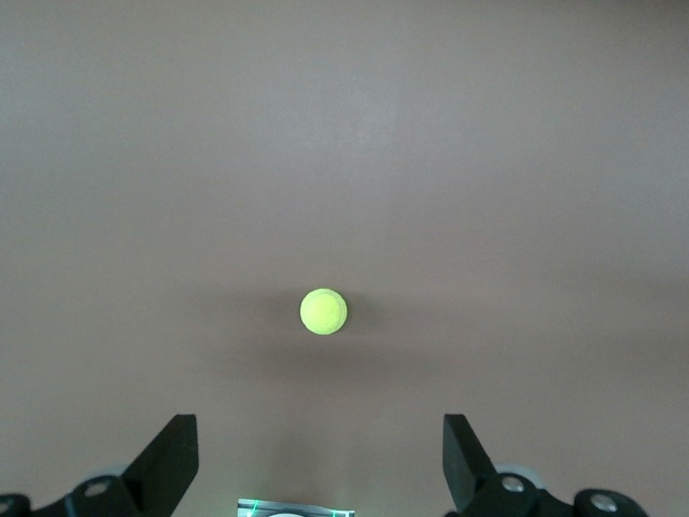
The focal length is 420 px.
Input: Please work out how wide the small fuzzy yellow-green tennis ball at column 324, row 307 is. (Unit: cm) Leave out the unit.
Output: 6.4
